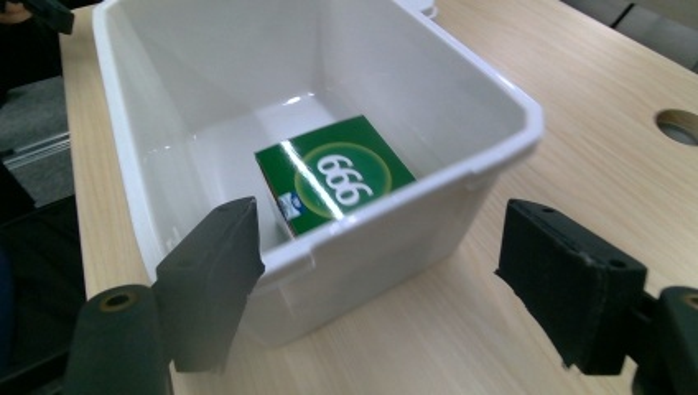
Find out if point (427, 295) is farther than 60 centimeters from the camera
No.
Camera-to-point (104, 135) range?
Around 34.5 centimeters.
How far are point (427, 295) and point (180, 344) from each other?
Around 20.1 centimeters.
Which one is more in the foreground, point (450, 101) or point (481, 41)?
Point (450, 101).
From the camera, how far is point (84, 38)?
Around 44.6 centimeters.
